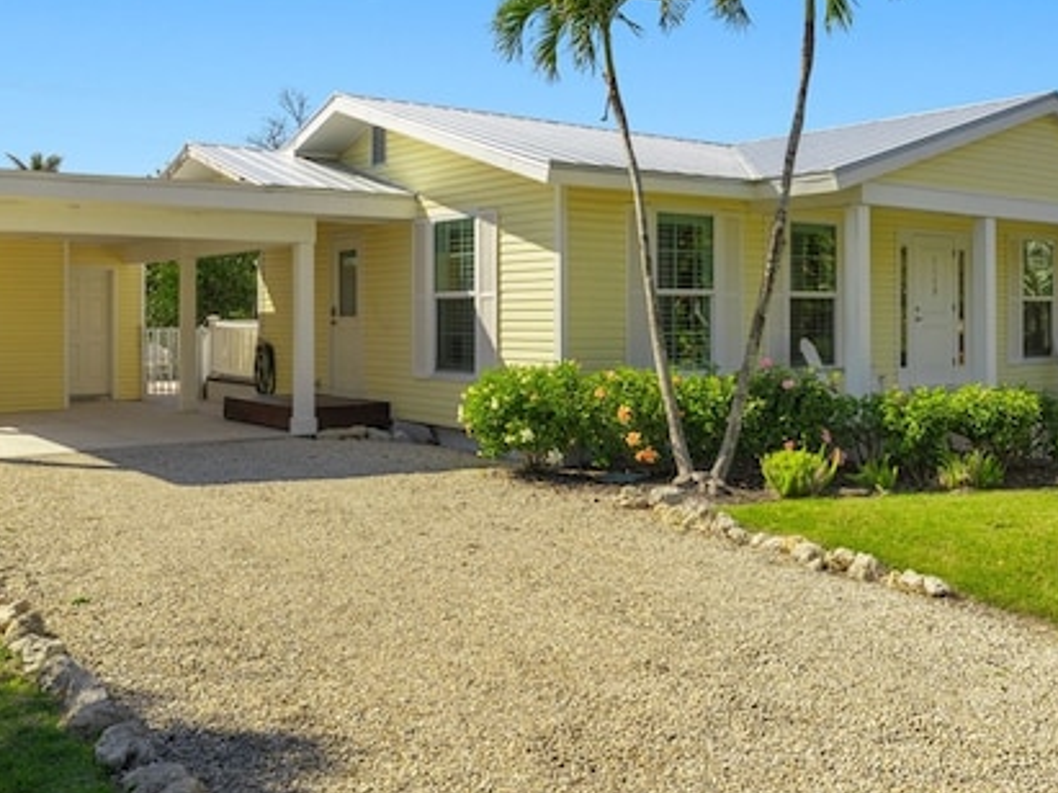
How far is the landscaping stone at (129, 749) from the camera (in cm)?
381.4
